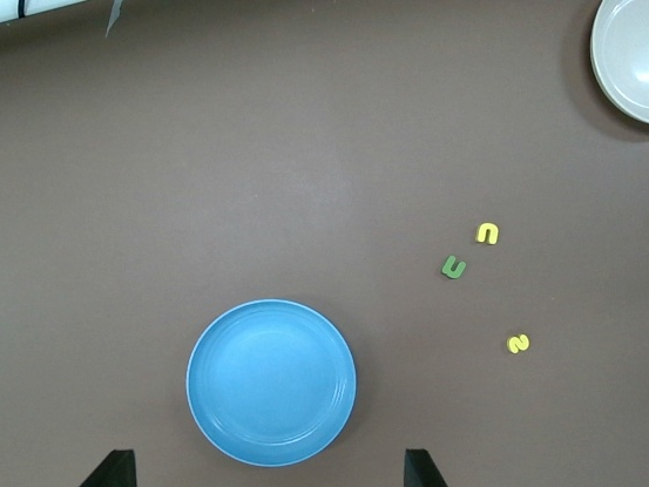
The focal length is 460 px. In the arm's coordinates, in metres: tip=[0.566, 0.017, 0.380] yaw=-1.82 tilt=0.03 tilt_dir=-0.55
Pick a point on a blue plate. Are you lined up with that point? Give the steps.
Blue plate: pixel (271, 380)
Going straight down, the gripper lands at: (289, 320)
Error right in the image ≈ -0.024 m
Error up in the image ≈ -0.074 m
Image right, in the arm's axes = (cos(yaw), sin(yaw)) = (cos(-1.82), sin(-1.82)) = (-0.247, -0.969)
Image up, in the arm's axes = (-sin(yaw), cos(yaw)) = (0.969, -0.247)
Move = error right × image right + error up × image up = -0.024 × (-0.247, -0.969) + (-0.074) × (0.969, -0.247) = (-0.066, 0.042) m
Target = tip + move = (0.566, 0.017) + (-0.066, 0.042) = (0.500, 0.059) m
Length of the move = √((-0.066)² + 0.042²) = 0.078 m
Lined up (within 0.02 m)? 0.078 ≥ 0.02, so no
